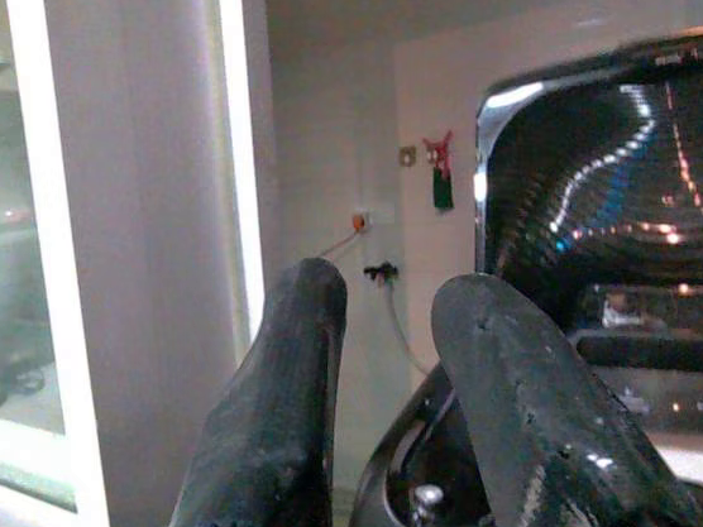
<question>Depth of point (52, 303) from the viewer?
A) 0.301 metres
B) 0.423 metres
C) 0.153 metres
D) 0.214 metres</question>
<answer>A)</answer>
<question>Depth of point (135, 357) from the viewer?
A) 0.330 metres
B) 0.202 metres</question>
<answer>A)</answer>
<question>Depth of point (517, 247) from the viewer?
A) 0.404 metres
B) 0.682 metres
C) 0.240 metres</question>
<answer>B)</answer>
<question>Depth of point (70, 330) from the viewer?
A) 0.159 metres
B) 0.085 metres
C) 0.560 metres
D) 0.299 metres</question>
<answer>D)</answer>
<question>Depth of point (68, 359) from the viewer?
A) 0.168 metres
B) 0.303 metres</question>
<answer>B)</answer>
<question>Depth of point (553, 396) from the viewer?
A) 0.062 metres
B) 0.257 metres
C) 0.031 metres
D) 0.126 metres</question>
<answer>A)</answer>
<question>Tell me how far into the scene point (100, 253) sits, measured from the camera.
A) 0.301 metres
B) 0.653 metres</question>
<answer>A)</answer>
